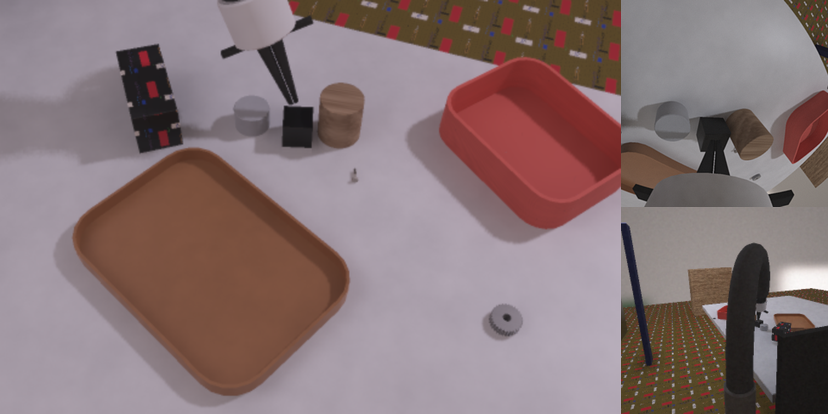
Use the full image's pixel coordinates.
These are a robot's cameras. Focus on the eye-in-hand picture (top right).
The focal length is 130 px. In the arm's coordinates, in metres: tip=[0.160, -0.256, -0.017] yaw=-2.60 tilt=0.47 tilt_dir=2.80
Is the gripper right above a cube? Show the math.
Cube: at (712, 132)
Going straight down, the gripper lands at: (713, 136)
Error right in the picture ~ -0.001 m
Error up in the picture ~ 0.004 m
Picture right, in the arm's axes = (cos(yaw), sin(yaw)) = (cos(-2.60), sin(-2.60)) = (-0.857, -0.516)
Picture up, in the arm's axes = (-sin(yaw), cos(yaw)) = (0.516, -0.857)
Move = error right * picture right + error up * picture up = -0.001 * (-0.857, -0.516) + 0.004 * (0.516, -0.857) = (0.003, -0.003) m
Goal = tip + move = (0.160, -0.256) + (0.003, -0.003) = (0.163, -0.259) m
Distance to move = sqrt(0.003**2 + (-0.003)**2) = 0.004 m
Lined up (within 0.02 m)? 0.004 < 0.02, so yes
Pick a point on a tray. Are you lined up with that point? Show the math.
Tray: at (640, 167)
Going straight down, the gripper lands at: (713, 136)
Error right in the picture ~ -0.139 m
Error up in the picture ~ -0.090 m
Picture right, in the arm's axes = (cos(yaw), sin(yaw)) = (cos(-2.60), sin(-2.60)) = (-0.857, -0.516)
Picture up, in the arm's axes = (-sin(yaw), cos(yaw)) = (0.516, -0.857)
Move = error right * picture right + error up * picture up = -0.139 * (-0.857, -0.516) + (-0.090) * (0.516, -0.857) = (0.073, 0.149) m
Goal = tip + move = (0.160, -0.256) + (0.073, 0.149) = (0.233, -0.107) m
Distance to move = sqrt(0.073**2 + 0.149**2) = 0.166 m
Lined up (within 0.02 m)? 0.166 >= 0.02, so no
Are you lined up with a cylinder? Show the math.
Cylinder: at (748, 134)
Going straight down, the gripper lands at: (713, 136)
Error right in the picture ~ 0.039 m
Error up in the picture ~ 0.005 m
Picture right, in the arm's axes = (cos(yaw), sin(yaw)) = (cos(-2.60), sin(-2.60)) = (-0.857, -0.516)
Picture up, in the arm's axes = (-sin(yaw), cos(yaw)) = (0.516, -0.857)
Move = error right * picture right + error up * picture up = 0.039 * (-0.857, -0.516) + 0.005 * (0.516, -0.857) = (-0.031, -0.024) m
Goal = tip + move = (0.160, -0.256) + (-0.031, -0.024) = (0.129, -0.280) m
Distance to move = sqrt((-0.031)**2 + (-0.024)**2) = 0.039 m
Lined up (within 0.02 m)? 0.039 >= 0.02, so no
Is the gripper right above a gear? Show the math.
Gear: at (756, 177)
Going straight down, the gripper lands at: (713, 136)
Error right in the picture ~ 0.142 m
Error up in the picture ~ -0.279 m
Picture right, in the arm's axes = (cos(yaw), sin(yaw)) = (cos(-2.60), sin(-2.60)) = (-0.857, -0.516)
Picture up, in the arm's axes = (-sin(yaw), cos(yaw)) = (0.516, -0.857)
Move = error right * picture right + error up * picture up = 0.142 * (-0.857, -0.516) + (-0.279) * (0.516, -0.857) = (-0.266, 0.166) m
Goal = tip + move = (0.160, -0.256) + (-0.266, 0.166) = (-0.106, -0.090) m
Distance to move = sqrt((-0.266)**2 + 0.166**2) = 0.314 m
Lined up (within 0.02 m)? 0.314 >= 0.02, so no
